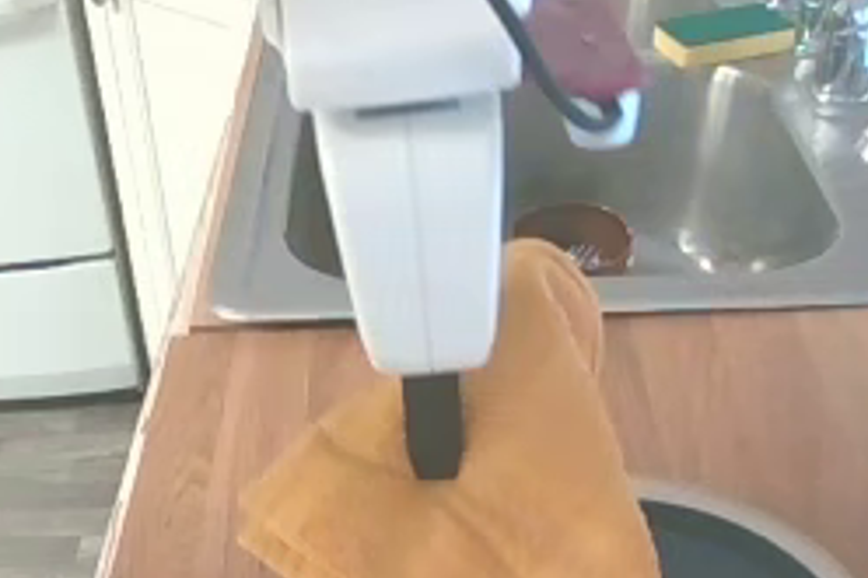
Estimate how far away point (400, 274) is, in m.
0.383
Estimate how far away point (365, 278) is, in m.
0.384
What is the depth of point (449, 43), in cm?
36.6
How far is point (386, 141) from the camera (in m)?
0.377
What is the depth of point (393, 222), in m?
0.377
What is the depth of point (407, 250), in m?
0.380
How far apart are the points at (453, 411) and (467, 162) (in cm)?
15.3
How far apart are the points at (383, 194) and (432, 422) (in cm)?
15.4
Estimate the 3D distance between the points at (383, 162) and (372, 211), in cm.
1.4
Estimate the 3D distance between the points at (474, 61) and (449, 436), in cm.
18.7
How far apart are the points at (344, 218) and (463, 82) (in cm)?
4.9
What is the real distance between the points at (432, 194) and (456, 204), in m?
0.007
